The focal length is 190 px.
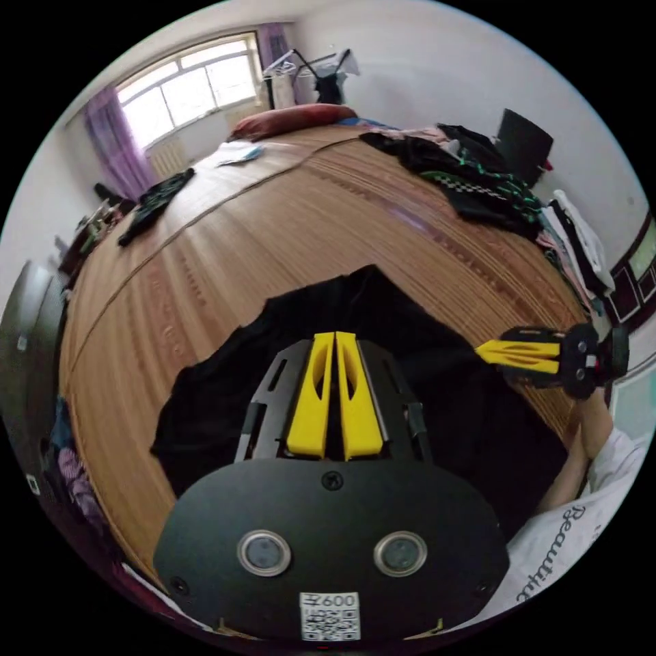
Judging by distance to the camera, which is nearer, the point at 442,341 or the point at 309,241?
the point at 442,341

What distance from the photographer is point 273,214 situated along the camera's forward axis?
0.430 meters

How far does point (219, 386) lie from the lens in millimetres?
275

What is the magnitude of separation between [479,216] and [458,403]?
457mm

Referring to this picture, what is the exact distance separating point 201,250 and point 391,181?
0.559m

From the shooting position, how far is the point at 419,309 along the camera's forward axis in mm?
300

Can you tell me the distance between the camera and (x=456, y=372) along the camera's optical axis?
25.7 cm

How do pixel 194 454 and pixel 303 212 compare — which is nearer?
pixel 194 454

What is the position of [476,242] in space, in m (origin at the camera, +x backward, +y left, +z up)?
(-0.341, -0.338, 0.214)

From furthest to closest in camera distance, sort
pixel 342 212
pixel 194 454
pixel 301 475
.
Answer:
pixel 342 212, pixel 194 454, pixel 301 475

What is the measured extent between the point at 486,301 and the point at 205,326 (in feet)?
1.841

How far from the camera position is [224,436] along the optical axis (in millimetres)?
238

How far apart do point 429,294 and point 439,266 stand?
8.1cm

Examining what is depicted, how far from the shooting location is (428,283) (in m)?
0.333

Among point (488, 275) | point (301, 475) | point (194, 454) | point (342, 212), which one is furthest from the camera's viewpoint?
point (342, 212)

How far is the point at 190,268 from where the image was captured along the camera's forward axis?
38.2cm

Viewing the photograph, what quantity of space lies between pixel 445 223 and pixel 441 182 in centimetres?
19.4

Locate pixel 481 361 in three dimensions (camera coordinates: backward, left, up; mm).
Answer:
(-253, -243, -44)

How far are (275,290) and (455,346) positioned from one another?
0.330 m

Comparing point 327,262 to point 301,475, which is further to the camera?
point 327,262

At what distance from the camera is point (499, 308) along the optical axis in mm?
302

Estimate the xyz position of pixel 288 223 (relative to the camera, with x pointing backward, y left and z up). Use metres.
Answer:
(-0.413, 0.105, 0.270)

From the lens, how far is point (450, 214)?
373 mm
